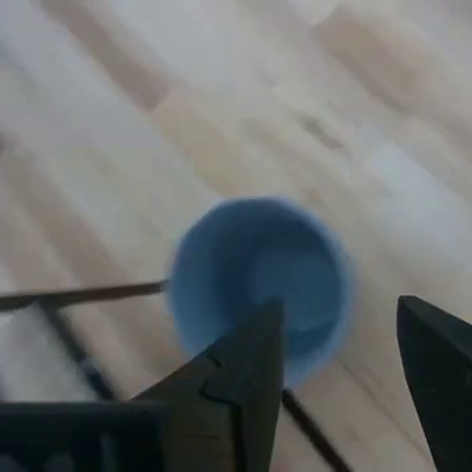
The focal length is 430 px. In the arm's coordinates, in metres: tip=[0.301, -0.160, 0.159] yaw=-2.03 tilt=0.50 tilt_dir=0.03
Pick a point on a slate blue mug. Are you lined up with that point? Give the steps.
Slate blue mug: pixel (260, 255)
Spot straight below the gripper: (382, 287)
Gap right in the image ~ -0.075 m
Gap up in the image ~ 0.021 m
Image right, in the arm's axes = (cos(yaw), sin(yaw)) = (cos(-2.03), sin(-2.03)) = (-0.443, -0.896)
Image up, in the arm's axes = (-sin(yaw), cos(yaw)) = (0.896, -0.443)
Move = gap right * image right + gap up * image up = -0.075 * (-0.443, -0.896) + 0.021 * (0.896, -0.443) = (0.052, 0.058) m
Target = tip + move = (0.301, -0.160) + (0.052, 0.058) = (0.353, -0.102) m
Length of the move = sqrt(0.052**2 + 0.058**2) = 0.078 m
Lined up (within 0.02 m)? 0.078 >= 0.02, so no
